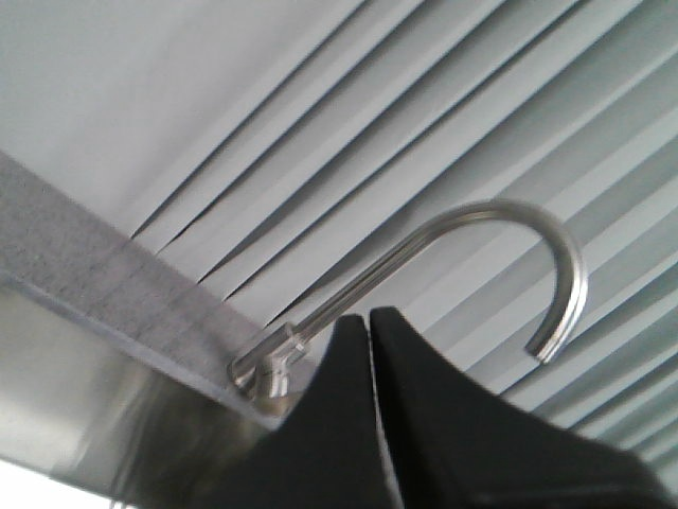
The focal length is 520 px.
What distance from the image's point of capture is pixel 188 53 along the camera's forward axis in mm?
576

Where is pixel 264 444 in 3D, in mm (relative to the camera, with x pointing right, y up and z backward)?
(-8, -26, -65)

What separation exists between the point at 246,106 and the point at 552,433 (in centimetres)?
57.7

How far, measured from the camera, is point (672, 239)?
0.742 metres

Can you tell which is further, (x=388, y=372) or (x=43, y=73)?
(x=43, y=73)

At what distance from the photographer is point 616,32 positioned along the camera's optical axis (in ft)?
1.943

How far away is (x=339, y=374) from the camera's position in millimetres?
87

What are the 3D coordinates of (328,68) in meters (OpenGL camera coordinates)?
(0.003, 0.175, -0.566)

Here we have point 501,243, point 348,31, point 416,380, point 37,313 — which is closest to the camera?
point 416,380

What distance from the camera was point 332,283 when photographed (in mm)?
685

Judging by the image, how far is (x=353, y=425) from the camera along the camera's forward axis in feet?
0.228

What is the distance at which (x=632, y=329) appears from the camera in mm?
792

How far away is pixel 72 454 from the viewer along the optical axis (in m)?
0.550

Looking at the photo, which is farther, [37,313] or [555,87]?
[555,87]

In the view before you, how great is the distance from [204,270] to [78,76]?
25.8 cm

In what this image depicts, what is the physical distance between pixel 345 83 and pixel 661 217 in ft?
1.544

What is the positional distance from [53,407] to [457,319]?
510 mm
